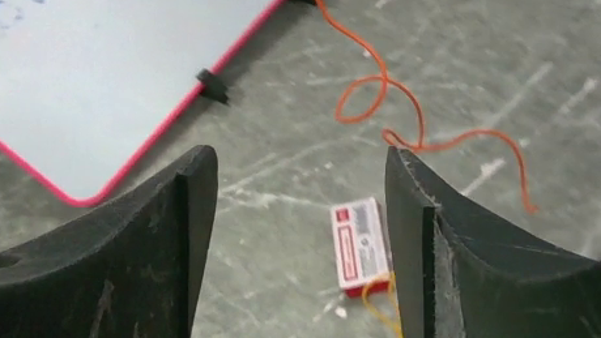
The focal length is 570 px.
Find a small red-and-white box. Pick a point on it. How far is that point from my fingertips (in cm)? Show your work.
Where the fingertips would meet: at (300, 161), depth ≈ 14.9 cm
Small red-and-white box: at (356, 217), depth ≈ 44.2 cm
Ahead = object depth − fingertip depth = 44.2 − 14.9 = 29.3 cm
Right of the fingertips ≈ 3.2 cm
Down from the fingertips ≈ 8.1 cm
Total distance = √(ahead² + right² + down²) = √(29.3² + 3.2² + 8.1²) = 30.6 cm
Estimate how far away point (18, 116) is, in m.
0.519
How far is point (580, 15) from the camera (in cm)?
53.9
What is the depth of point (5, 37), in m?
0.531
